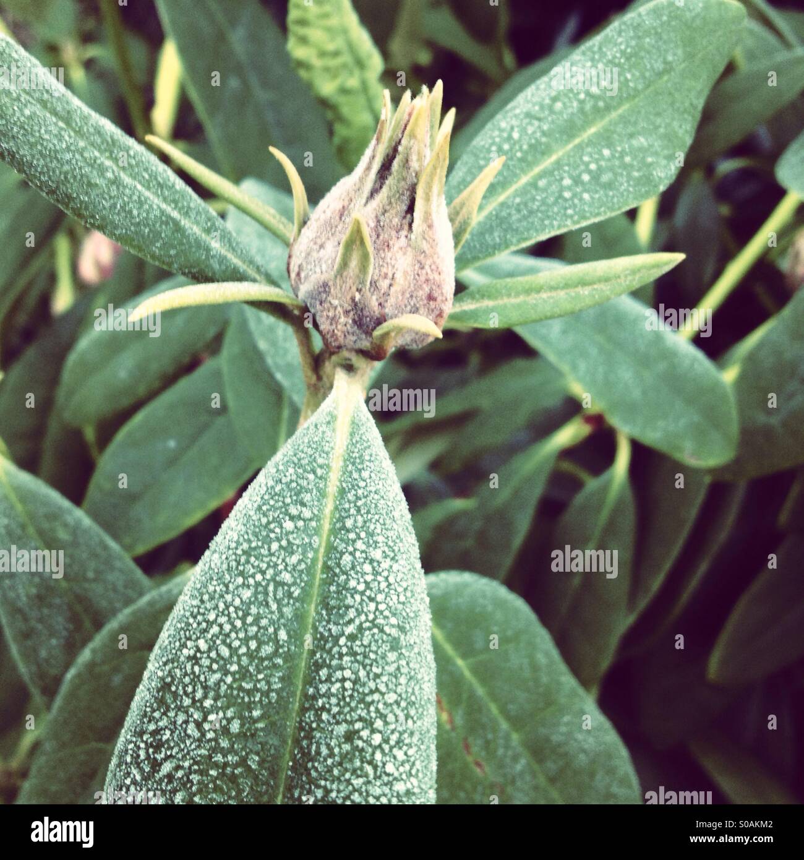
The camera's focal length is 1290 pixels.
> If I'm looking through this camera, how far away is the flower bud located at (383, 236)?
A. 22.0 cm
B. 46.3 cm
A
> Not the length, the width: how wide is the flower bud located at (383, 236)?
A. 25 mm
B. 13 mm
A
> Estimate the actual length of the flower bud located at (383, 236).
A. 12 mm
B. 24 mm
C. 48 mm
C
